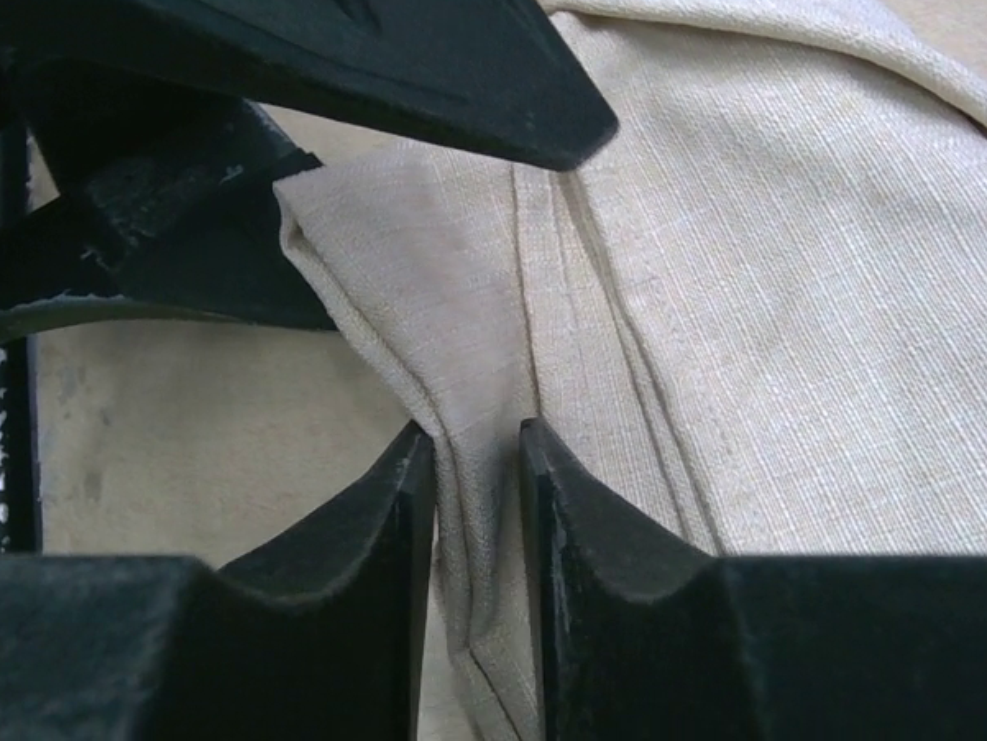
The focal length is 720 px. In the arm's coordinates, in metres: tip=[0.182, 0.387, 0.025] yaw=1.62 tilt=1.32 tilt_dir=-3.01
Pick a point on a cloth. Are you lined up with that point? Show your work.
Cloth: pixel (826, 334)
Where the gripper would land if lowered straight down: (477, 431)
Offset right in the image ≈ 0.073 m
Offset up in the image ≈ 0.018 m
Image right, in the arm's axes = (cos(yaw), sin(yaw)) = (cos(1.62), sin(1.62)) = (-0.049, 0.999)
Image up, in the arm's axes = (-sin(yaw), cos(yaw)) = (-0.999, -0.049)
Move = offset right · image right + offset up · image up = 0.073 · (-0.049, 0.999) + 0.018 · (-0.999, -0.049) = (-0.022, 0.072) m
Goal = tip + move = (0.182, 0.387) + (-0.022, 0.072) = (0.160, 0.459) m
Distance to move = √((-0.022)² + 0.072²) = 0.075 m
Lined up (within 0.02 m)? 0.075 ≥ 0.02, so no
